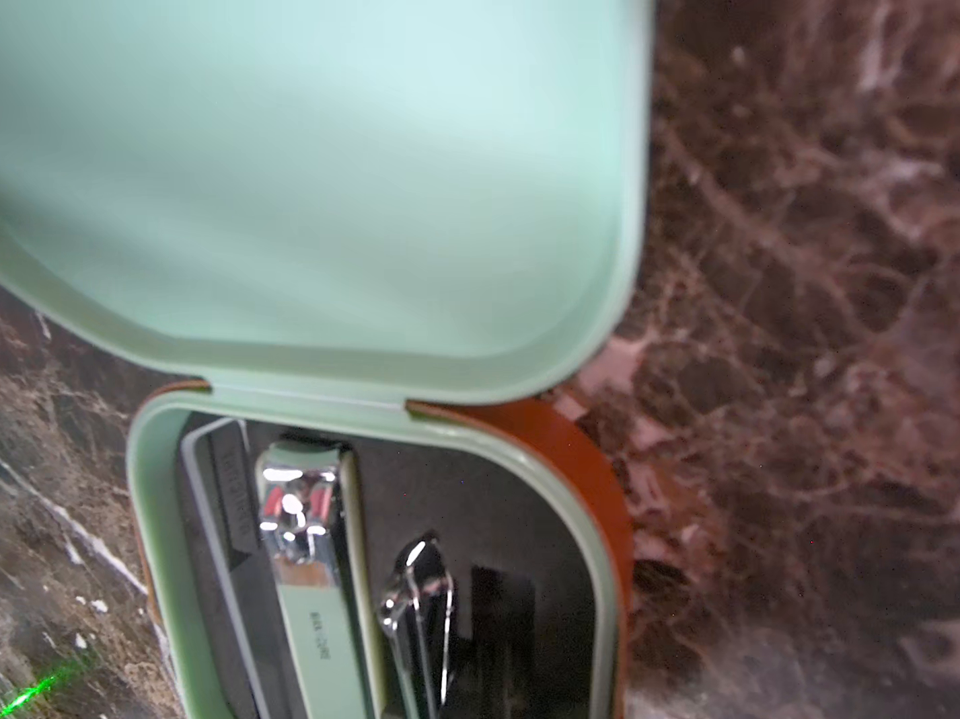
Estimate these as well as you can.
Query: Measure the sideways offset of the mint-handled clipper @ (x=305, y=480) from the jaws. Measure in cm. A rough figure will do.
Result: Left by 3 cm.
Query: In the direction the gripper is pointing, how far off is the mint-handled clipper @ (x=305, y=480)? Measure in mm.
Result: 6 mm.
